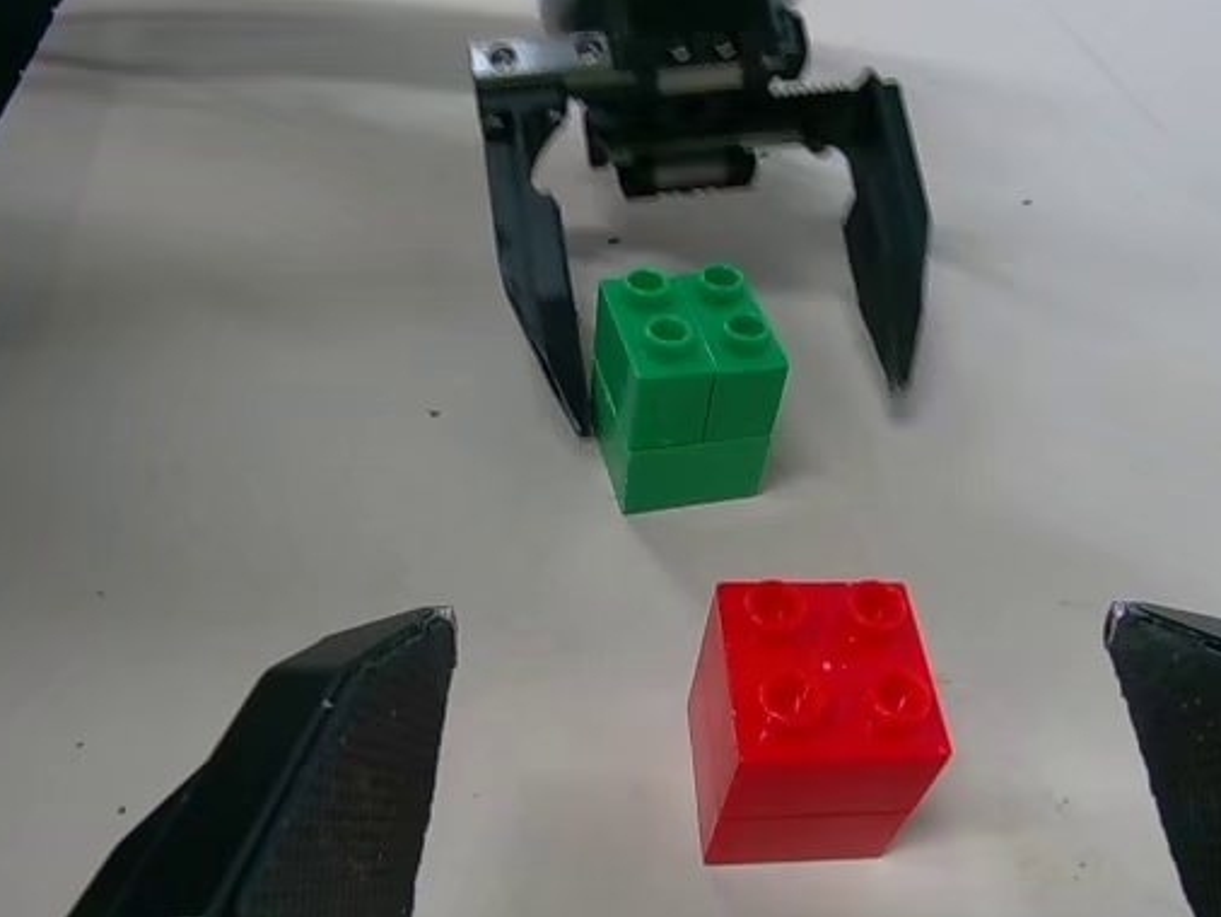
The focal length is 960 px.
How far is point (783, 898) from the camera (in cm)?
15.3
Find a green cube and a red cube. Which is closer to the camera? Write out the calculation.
Green cube: at (693, 384), depth ≈ 17.9 cm
Red cube: at (814, 715), depth ≈ 13.0 cm
Depths: 13.0 < 17.9
Closer to the camera: red cube
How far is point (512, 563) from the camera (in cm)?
18.9
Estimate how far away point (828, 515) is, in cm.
20.7
